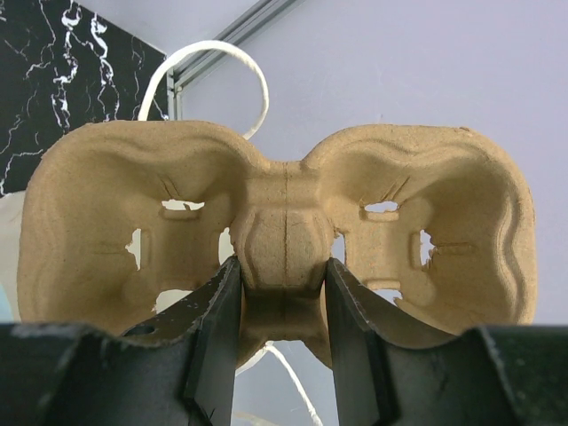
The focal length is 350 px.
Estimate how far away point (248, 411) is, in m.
0.476
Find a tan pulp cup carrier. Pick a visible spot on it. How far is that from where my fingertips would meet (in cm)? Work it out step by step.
Where the fingertips would meet: at (283, 262), depth ~ 14.9 cm
Tan pulp cup carrier: at (99, 186), depth ~ 15.5 cm
Forward = object depth - fingertip depth = 15.5 - 14.9 = 0.6 cm
Right of the fingertips ~ -8.3 cm
Down from the fingertips ~ -3.3 cm
Straight-line distance = sqrt(forward**2 + right**2 + down**2) = sqrt(0.6**2 + (-8.3)**2 + (-3.3)**2) = 9.0 cm
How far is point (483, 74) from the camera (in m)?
0.359
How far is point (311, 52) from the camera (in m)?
0.501
